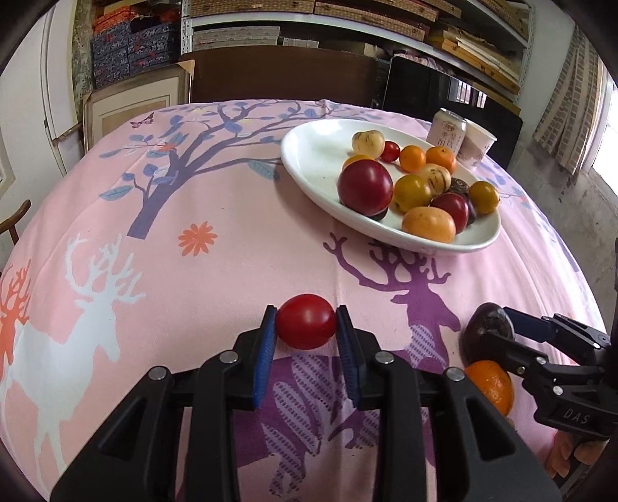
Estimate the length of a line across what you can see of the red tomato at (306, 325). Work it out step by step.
Real size: about 2.9 cm
Endpoints: (306, 293), (306, 350)
Size in pixels = 350 - 293 = 57 px
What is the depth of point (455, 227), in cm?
17.7
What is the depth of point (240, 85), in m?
0.817
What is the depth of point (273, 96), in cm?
87.6
